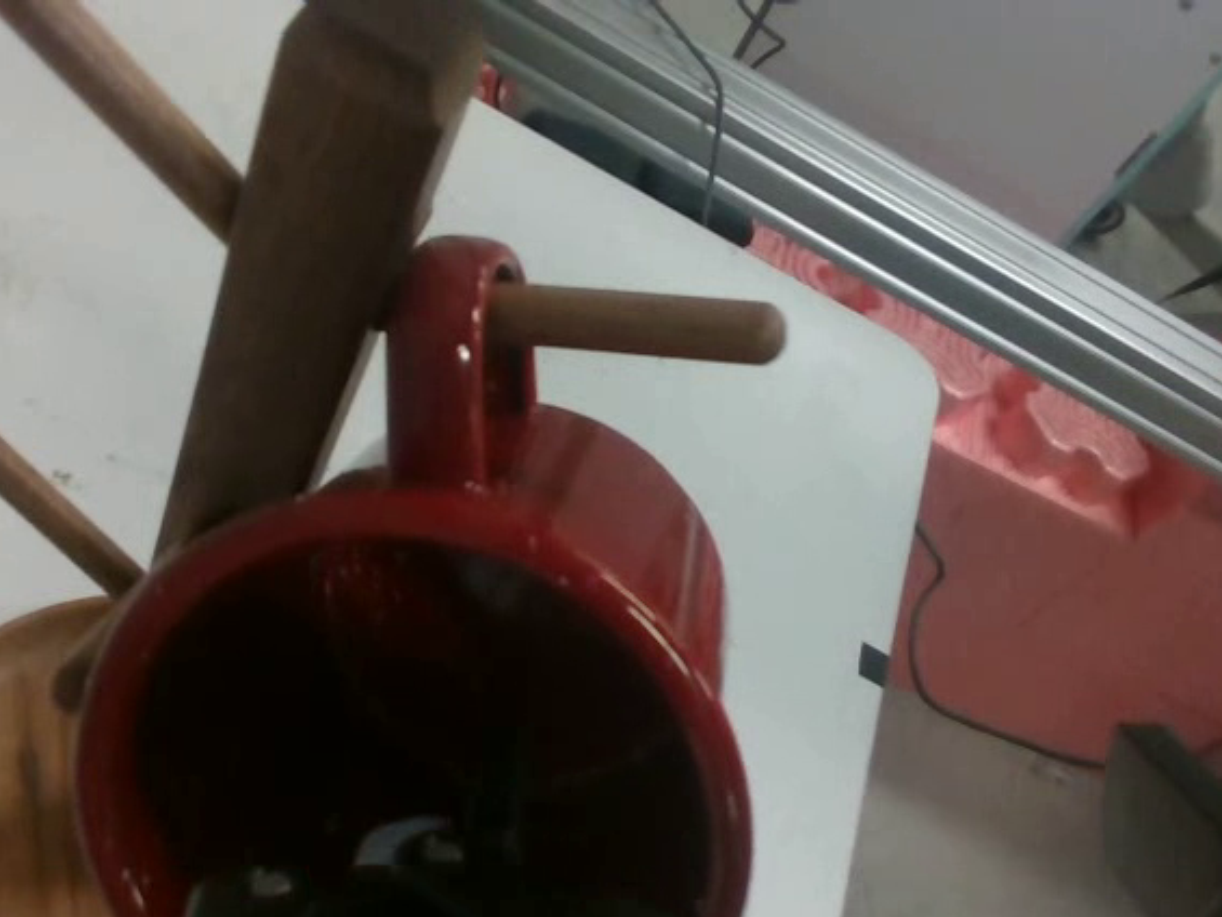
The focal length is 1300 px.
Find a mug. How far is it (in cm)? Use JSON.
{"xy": [319, 680], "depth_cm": 23.9}
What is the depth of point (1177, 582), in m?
1.098
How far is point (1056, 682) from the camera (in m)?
1.243
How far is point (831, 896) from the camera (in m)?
0.489
